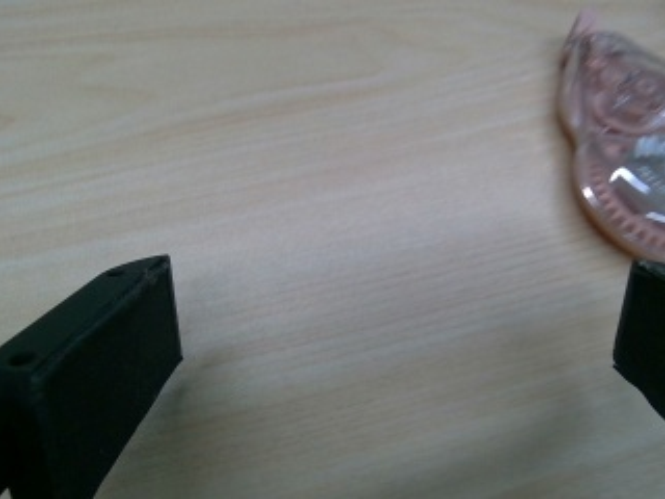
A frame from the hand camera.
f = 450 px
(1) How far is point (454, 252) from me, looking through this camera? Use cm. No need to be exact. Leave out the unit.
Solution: 12
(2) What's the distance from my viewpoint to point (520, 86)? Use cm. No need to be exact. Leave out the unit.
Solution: 15
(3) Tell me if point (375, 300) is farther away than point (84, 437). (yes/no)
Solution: Yes.
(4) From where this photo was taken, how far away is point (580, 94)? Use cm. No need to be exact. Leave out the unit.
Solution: 13
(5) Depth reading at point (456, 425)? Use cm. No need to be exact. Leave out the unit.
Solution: 10
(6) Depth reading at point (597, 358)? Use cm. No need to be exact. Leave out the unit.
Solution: 11
